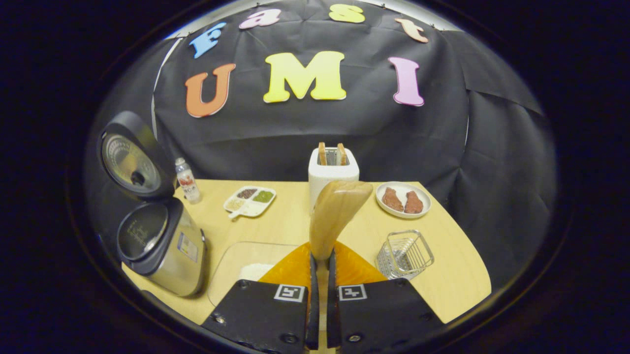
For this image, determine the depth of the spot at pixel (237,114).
598 mm
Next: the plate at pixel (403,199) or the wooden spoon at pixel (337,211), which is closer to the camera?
the wooden spoon
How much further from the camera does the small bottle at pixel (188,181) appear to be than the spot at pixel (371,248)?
98 mm
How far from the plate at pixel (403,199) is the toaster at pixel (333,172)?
306 mm
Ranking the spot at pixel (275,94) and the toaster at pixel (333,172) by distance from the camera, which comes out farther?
the spot at pixel (275,94)
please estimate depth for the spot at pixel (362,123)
624 mm
